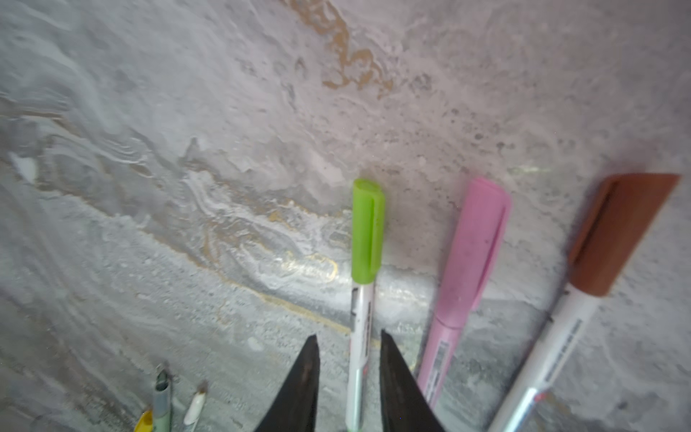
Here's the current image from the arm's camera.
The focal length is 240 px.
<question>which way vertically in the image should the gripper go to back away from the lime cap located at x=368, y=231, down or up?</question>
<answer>down</answer>
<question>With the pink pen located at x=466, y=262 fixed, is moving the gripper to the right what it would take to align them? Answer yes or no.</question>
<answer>yes</answer>
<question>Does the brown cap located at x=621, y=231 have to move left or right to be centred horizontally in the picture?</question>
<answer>left</answer>
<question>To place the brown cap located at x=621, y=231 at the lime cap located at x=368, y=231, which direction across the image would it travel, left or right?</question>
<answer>left</answer>
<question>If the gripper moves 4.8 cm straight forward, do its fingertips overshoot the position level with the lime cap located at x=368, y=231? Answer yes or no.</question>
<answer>yes</answer>
